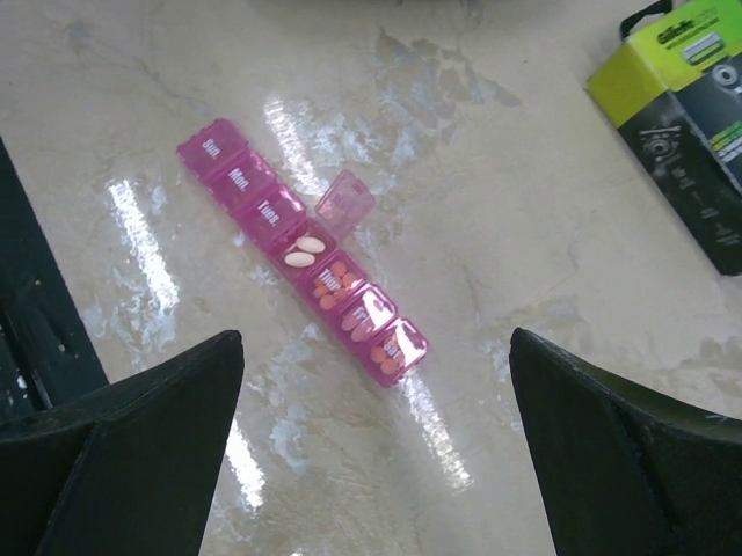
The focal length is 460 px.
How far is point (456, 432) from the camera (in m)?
0.29
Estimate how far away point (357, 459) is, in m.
0.28
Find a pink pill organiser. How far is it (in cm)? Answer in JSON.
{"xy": [331, 283], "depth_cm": 28.0}
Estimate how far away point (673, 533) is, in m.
0.07
